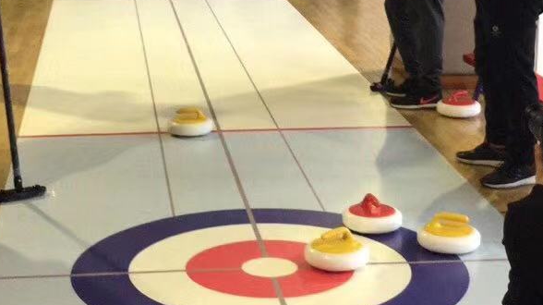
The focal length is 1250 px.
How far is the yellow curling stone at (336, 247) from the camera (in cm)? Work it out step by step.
Opposite edges: (304, 250), (368, 250)
Real span: about 22.7 cm
Span in the image = 368 - 304 = 64 px
Depth = focal length * real span / span in the image = 1250 * 22.7 / 64 = 443.4 cm
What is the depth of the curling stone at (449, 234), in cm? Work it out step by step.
Opposite edges: (417, 234), (480, 234)
Real span: about 23.4 cm
Span in the image = 480 - 417 = 63 px
Depth = focal length * real span / span in the image = 1250 * 23.4 / 63 = 464.3 cm
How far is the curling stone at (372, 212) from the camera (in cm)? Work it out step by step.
Opposite edges: (342, 215), (402, 215)
Real span: about 23.2 cm
Span in the image = 402 - 342 = 60 px
Depth = focal length * real span / span in the image = 1250 * 23.2 / 60 = 483.3 cm
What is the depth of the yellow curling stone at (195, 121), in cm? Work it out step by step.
Opposite edges: (169, 124), (214, 124)
Real span: about 22.5 cm
Span in the image = 214 - 169 = 45 px
Depth = focal length * real span / span in the image = 1250 * 22.5 / 45 = 625.0 cm
